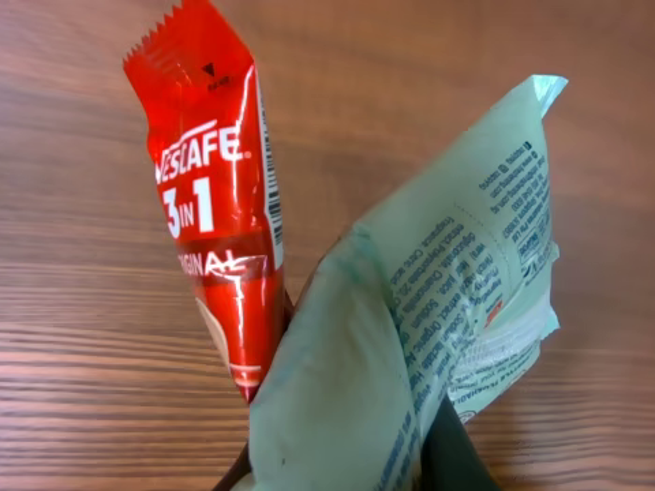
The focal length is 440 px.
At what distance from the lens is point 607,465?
381mm

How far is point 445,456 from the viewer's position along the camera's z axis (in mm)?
60

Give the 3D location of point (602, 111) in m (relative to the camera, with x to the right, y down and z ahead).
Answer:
(0.193, -0.094, 0.295)

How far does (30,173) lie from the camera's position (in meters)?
0.229

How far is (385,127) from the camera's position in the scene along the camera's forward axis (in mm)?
264

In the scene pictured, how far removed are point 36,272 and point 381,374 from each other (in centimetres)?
23.5

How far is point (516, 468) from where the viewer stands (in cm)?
35.4

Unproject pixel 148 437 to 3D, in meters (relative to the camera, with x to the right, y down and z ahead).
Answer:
(-0.108, 0.116, 0.275)

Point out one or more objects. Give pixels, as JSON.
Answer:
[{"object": "red coffee stick", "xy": [217, 205]}, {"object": "pale green sachet", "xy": [470, 273]}]

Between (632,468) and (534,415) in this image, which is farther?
(632,468)

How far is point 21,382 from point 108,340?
49 mm

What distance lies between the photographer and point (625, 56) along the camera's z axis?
0.290 meters

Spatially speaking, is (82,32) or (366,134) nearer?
(82,32)

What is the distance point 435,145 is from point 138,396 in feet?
0.769

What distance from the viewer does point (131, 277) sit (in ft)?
0.825

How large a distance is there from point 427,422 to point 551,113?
0.284 meters

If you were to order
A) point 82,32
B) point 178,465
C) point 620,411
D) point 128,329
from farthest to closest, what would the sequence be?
point 620,411, point 178,465, point 128,329, point 82,32

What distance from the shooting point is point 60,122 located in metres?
0.227
